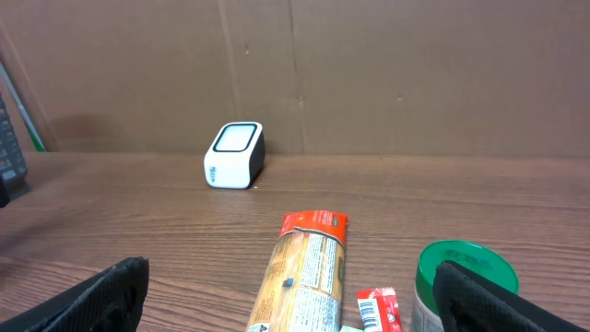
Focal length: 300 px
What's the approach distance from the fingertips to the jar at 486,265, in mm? Approximately 99 mm
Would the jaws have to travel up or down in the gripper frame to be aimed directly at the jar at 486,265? Down
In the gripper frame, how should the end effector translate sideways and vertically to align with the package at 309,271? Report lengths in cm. 1.6 cm to the right; 14.8 cm down
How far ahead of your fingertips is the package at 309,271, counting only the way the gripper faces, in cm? Approximately 15.4 cm
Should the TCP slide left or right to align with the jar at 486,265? Right
